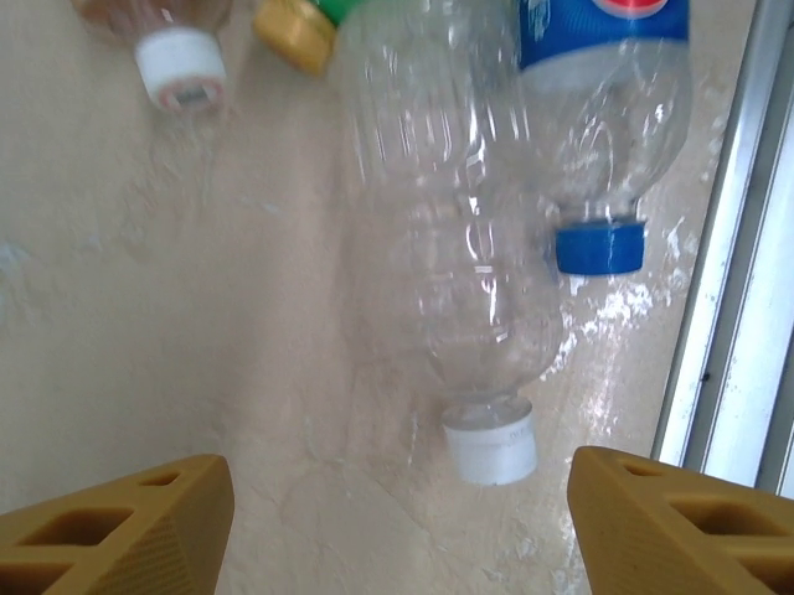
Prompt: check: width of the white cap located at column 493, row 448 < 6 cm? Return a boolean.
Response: True

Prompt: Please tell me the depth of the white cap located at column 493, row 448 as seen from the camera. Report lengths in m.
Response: Roughly 0.161 m

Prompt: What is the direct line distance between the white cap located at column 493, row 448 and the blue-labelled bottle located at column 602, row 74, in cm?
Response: Roughly 12.5 cm

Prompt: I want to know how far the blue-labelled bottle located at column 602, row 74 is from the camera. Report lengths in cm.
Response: Roughly 15.1 cm

